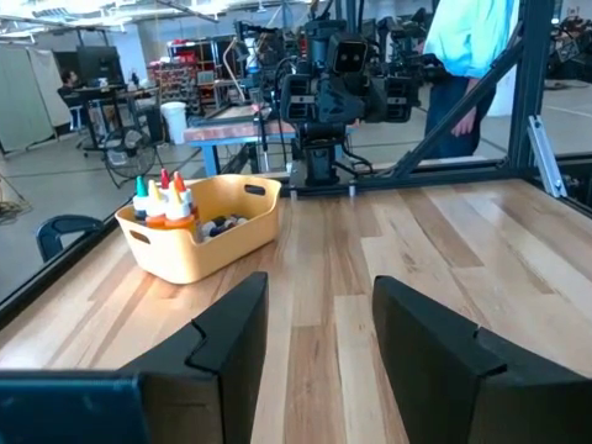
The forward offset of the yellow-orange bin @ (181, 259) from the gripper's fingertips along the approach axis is 326 mm.
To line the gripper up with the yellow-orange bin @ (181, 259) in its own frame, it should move 140 mm to the left and 141 mm down.
